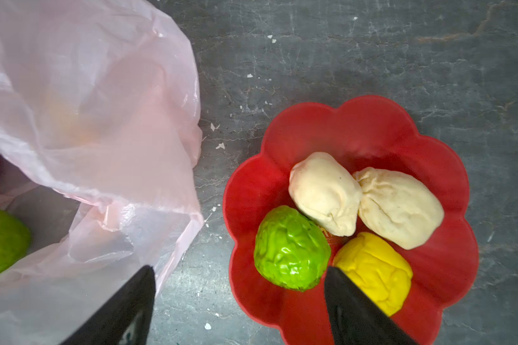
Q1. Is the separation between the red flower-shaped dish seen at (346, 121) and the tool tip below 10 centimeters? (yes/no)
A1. No

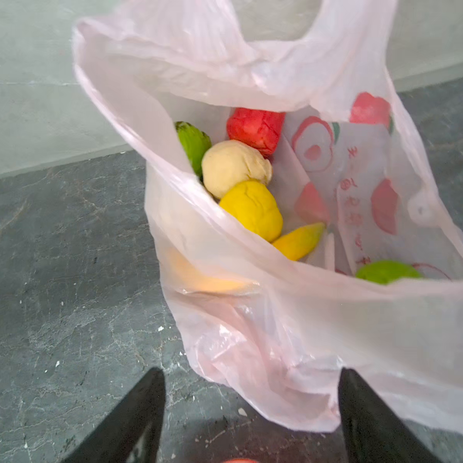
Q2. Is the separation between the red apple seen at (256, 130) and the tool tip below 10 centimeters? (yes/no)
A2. No

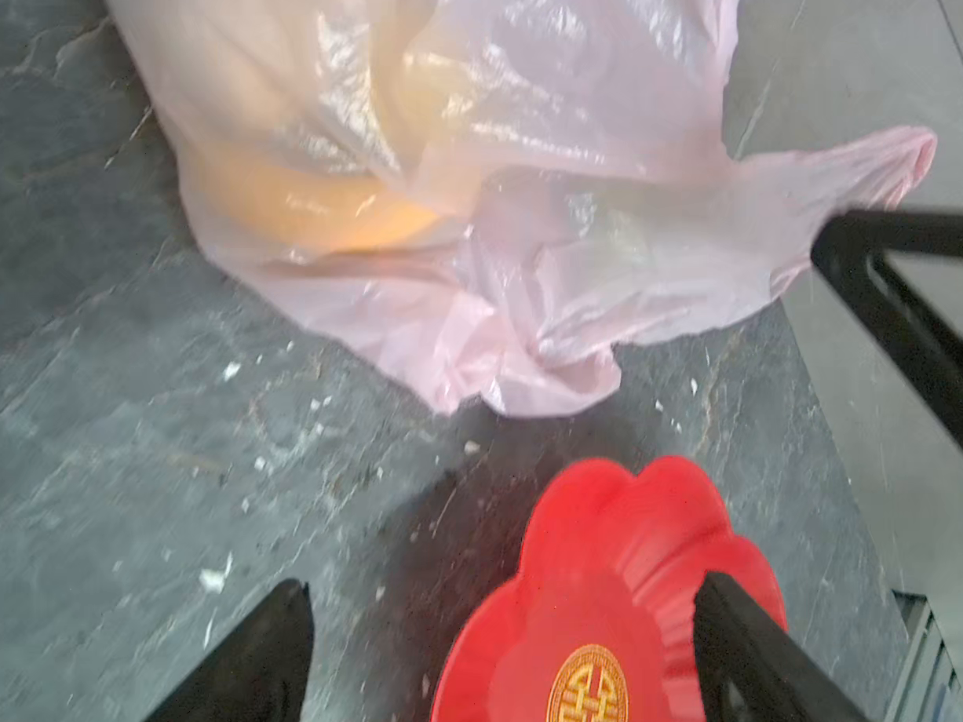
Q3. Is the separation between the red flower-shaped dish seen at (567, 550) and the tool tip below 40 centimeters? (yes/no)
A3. Yes

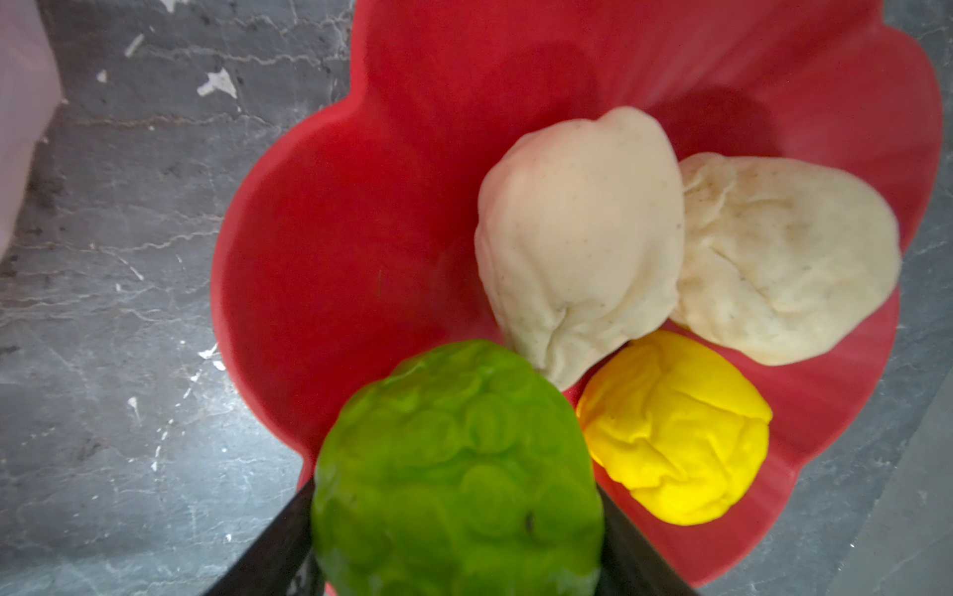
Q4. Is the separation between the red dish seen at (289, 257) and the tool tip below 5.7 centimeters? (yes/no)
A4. No

